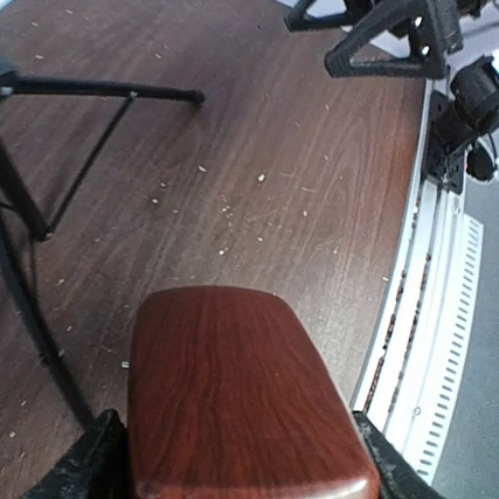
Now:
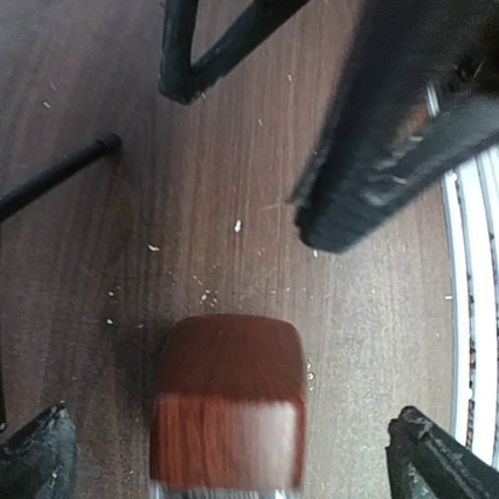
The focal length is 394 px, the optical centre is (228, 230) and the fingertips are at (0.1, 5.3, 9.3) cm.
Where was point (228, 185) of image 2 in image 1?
[264, 152]
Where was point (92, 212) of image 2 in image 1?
[169, 132]
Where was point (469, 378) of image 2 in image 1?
[384, 342]
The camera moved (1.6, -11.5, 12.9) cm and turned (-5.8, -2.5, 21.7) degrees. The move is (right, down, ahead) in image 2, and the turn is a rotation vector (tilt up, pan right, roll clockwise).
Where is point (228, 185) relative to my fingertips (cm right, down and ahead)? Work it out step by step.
Same point in image 1: (264, 152)
Lens distortion: small
With the camera's turn undone = (264, 152) rotated by (5.8, 2.5, -21.7) degrees = (242, 99)
Shift in y = 99 - 185 = -86 px
Pixels from centre = 99 - 230 = -131 px
Depth = (focal length * move down - pixels from centre * move ahead) / shift = (394 * (-11.5) - (-131) * 12.9) / (-86) = (-4531 - (-1689.9)) / (-86) = -2841.1 / (-86) = 33.0 cm
Right of the camera = (x - centre x) * depth / focal length = (228 - 228) * 33.0 / 394 = 0.0 cm
Down from the camera = (y - centre y) * depth / focal length = (185 - 230) * 33.0 / 394 = -3.8 cm
Offset = (right, down, depth) - fingertips = (0.0, -3.8, 33.0) - (0.1, 5.3, 9.3) = (-0.1, -9.1, 23.7) cm
If I closed now, would that point be between the fingertips? no
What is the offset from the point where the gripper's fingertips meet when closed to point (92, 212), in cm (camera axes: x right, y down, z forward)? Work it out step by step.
Same point in image 1: (169, 132)
Lens distortion: small
With the camera's turn undone = (169, 132) rotated by (5.8, 2.5, -21.7) degrees = (145, 117)
Shift in y = 117 - 212 = -95 px
Pixels from centre = 117 - 230 = -113 px
Depth = (focal length * move down - pixels from centre * move ahead) / shift = (394 * (-11.5) - (-113) * 12.9) / (-95) = (-4531 - (-1457.7)) / (-95) = -3073.3 / (-95) = 32.4 cm
Right of the camera ≈ -11.6 cm
Down from the camera ≈ -1.6 cm
Offset = (right, down, depth) - fingertips = (-11.6, -1.6, 32.4) - (0.1, 5.3, 9.3) = (-11.7, -6.9, 23.1) cm
If I closed now, would that point be between the fingertips? no
